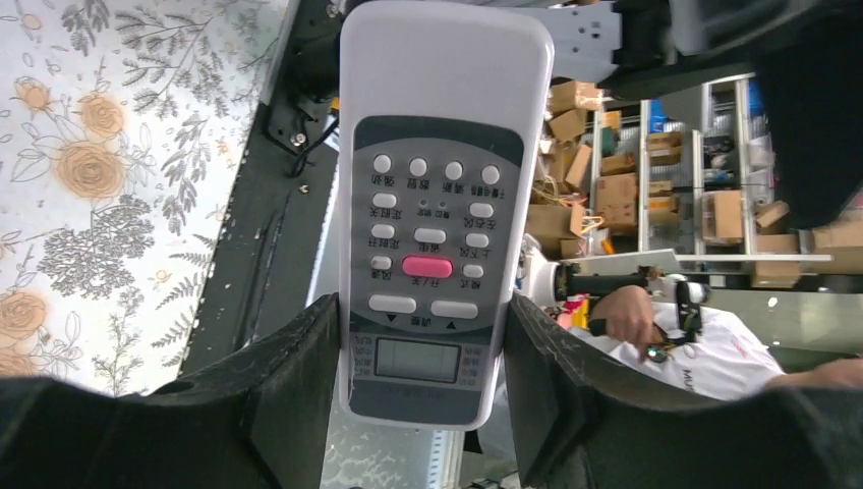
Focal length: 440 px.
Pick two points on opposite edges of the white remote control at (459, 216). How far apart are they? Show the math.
Actual span: about 5.1 cm
Edge pixels: (340, 209), (524, 220)
Apparent span = sqrt((524 - 340)^2 + (220 - 209)^2) = 184 px
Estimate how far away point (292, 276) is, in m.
0.467
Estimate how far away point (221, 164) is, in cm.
40.1
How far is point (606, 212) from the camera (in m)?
3.778
